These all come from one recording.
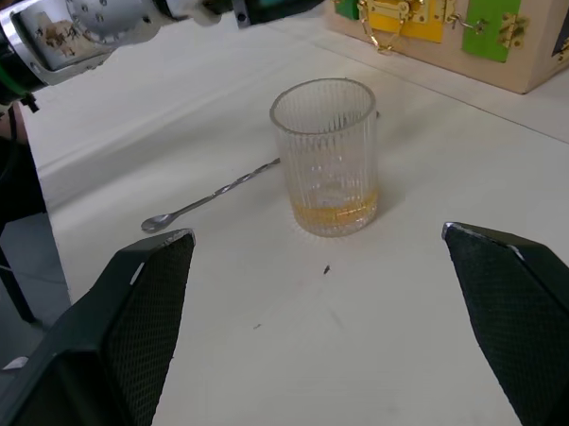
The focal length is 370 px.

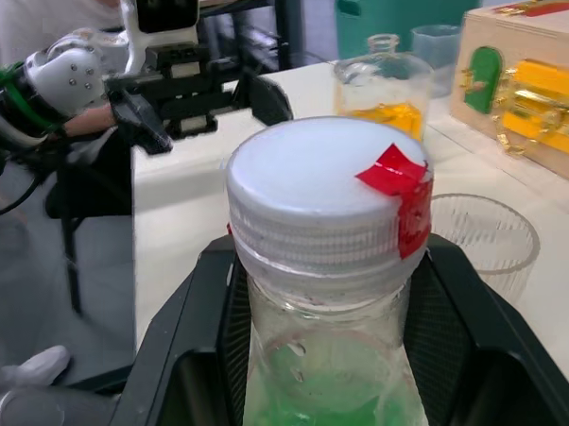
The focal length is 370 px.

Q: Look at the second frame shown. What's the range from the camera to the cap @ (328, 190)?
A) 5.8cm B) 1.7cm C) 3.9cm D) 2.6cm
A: A
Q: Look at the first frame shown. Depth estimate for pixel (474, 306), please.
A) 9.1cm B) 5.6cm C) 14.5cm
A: A
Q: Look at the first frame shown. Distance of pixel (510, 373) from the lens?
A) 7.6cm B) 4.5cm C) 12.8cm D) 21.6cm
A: A
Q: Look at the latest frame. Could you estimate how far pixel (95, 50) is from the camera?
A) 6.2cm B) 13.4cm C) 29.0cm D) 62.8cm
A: C
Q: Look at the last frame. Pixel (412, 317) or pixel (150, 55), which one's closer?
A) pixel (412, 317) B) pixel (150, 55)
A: A
